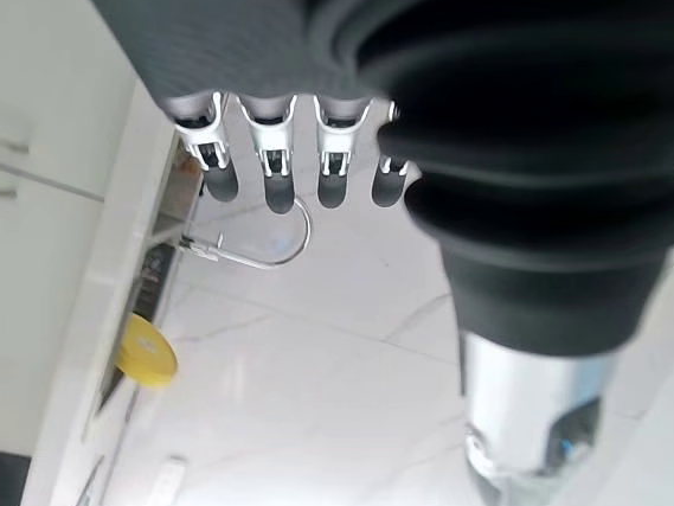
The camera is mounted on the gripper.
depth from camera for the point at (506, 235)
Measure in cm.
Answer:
5.4 cm
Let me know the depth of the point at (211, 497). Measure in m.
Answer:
1.086 m
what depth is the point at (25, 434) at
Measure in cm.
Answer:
47.3 cm
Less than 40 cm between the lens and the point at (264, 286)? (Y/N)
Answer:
N
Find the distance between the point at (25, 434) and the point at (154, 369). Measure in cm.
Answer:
19.1 cm
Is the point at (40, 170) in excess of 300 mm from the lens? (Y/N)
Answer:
Y
